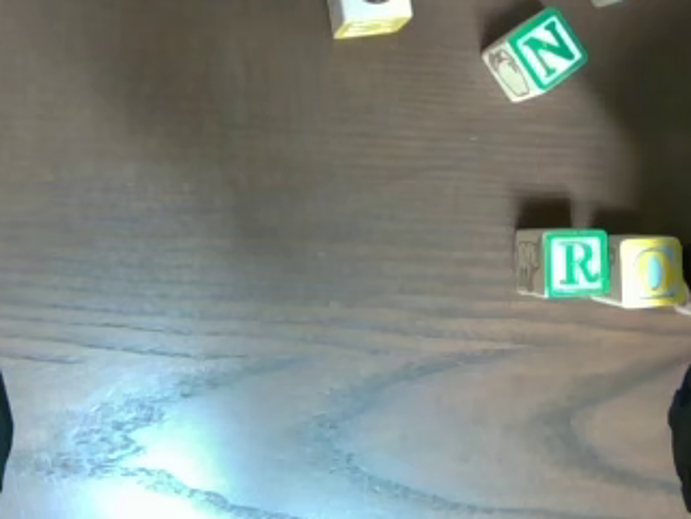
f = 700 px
Please estimate the fingertips' distance from the yellow block located at x=646, y=272.
Around 10.0in
